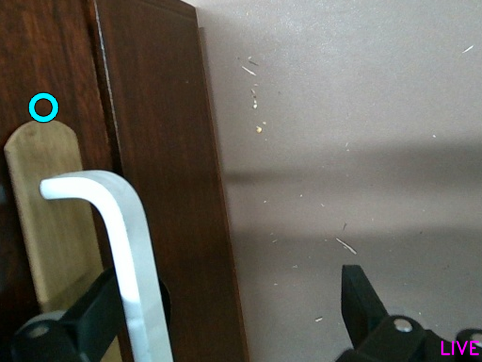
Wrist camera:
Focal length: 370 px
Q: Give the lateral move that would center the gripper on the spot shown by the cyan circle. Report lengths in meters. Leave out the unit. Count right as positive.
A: -0.069
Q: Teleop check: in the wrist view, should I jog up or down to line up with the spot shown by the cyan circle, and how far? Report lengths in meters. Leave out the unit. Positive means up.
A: +0.076
